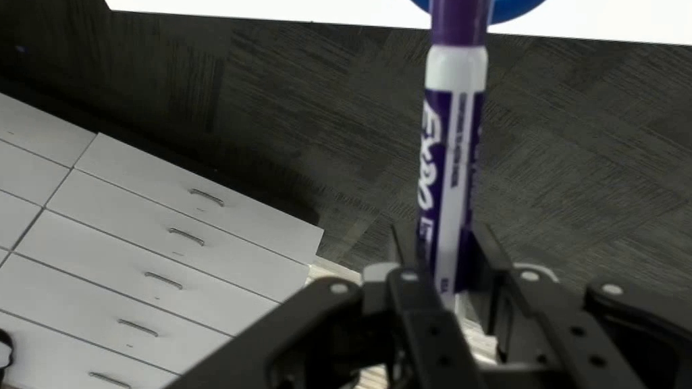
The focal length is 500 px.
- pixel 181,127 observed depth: 156.4 centimeters
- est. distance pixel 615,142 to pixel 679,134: 12.1 centimeters
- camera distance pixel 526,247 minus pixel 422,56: 45.5 centimeters
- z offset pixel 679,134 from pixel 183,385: 96.1 centimeters
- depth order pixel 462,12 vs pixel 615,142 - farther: pixel 615,142
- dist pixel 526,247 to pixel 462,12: 153.6 centimeters
